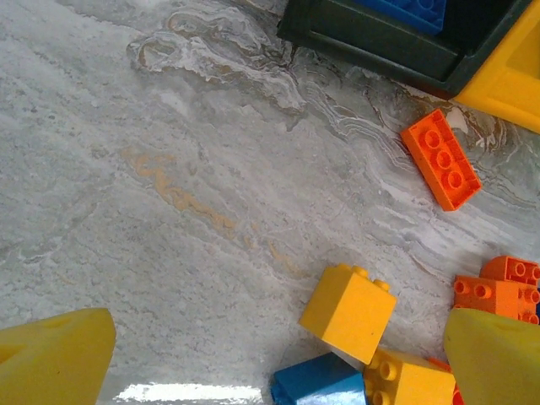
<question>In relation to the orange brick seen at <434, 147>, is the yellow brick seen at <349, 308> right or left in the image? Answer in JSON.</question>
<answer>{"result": "left"}</answer>
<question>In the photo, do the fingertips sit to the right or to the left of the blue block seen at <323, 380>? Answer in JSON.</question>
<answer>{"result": "left"}</answer>
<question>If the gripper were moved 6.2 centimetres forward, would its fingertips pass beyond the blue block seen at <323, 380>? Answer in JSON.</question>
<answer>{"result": true}</answer>
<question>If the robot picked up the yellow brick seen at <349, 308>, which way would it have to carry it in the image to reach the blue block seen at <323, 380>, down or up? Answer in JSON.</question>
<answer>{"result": "down"}</answer>
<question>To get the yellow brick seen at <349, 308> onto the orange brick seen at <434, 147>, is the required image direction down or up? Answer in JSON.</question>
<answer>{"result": "up"}</answer>
